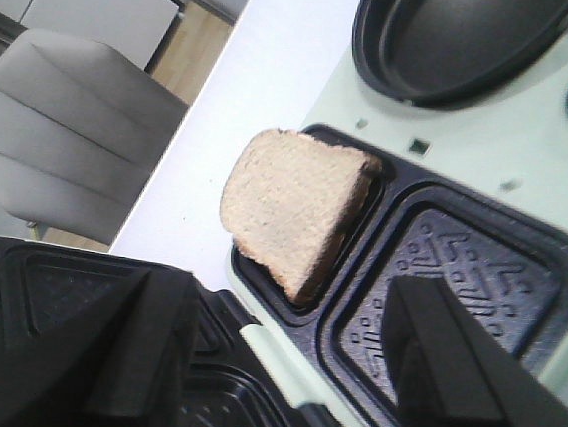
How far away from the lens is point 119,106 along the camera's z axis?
1276 mm

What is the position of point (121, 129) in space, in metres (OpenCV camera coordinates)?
(-0.440, -0.227, 1.330)

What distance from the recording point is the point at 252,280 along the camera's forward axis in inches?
15.11

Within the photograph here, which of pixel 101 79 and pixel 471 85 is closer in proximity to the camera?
pixel 471 85

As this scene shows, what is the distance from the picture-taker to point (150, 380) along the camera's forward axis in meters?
0.081

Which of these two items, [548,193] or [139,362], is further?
[548,193]

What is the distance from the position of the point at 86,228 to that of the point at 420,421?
54.12 inches

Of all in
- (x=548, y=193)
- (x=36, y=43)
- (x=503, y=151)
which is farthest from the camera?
(x=36, y=43)

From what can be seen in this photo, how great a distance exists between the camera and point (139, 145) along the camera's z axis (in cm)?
137.5

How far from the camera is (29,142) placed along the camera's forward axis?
1.271 meters

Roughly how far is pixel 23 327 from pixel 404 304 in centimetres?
22.4

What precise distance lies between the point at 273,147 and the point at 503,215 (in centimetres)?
19.5

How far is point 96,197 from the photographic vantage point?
1.377m

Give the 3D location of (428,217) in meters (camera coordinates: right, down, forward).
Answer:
(0.086, 0.002, 0.289)

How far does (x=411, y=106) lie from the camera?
32.4 cm

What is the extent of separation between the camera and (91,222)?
133.9 cm

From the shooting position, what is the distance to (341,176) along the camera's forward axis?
0.329 m

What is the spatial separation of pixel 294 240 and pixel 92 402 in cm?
27.0

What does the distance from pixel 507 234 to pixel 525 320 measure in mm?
44

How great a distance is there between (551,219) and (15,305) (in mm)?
278

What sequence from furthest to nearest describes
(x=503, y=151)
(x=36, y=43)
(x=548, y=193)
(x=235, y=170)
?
1. (x=36, y=43)
2. (x=235, y=170)
3. (x=503, y=151)
4. (x=548, y=193)

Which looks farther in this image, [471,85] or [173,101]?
[173,101]

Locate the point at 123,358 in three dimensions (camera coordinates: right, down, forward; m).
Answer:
(-0.027, 0.025, 0.085)
